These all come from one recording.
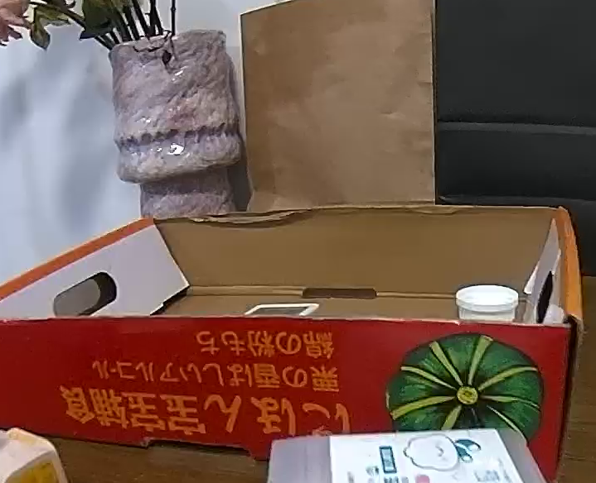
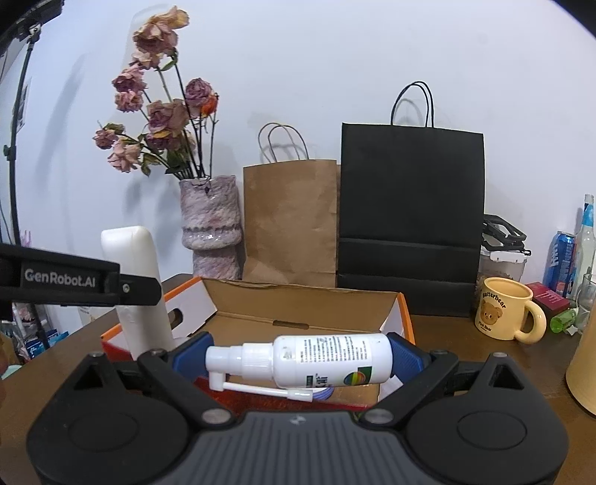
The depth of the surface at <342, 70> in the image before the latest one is 58 cm.
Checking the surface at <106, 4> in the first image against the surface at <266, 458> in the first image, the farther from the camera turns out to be the surface at <106, 4> in the first image.
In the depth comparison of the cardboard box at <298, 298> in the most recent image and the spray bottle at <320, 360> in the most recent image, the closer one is the spray bottle.
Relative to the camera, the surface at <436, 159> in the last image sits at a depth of 39 cm.
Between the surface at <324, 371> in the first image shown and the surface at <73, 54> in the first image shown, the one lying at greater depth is the surface at <73, 54> in the first image shown.
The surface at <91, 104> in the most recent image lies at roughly 67 cm from the camera.
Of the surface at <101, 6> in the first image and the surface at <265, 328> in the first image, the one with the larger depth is the surface at <101, 6> in the first image.
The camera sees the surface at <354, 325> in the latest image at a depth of 41 cm.
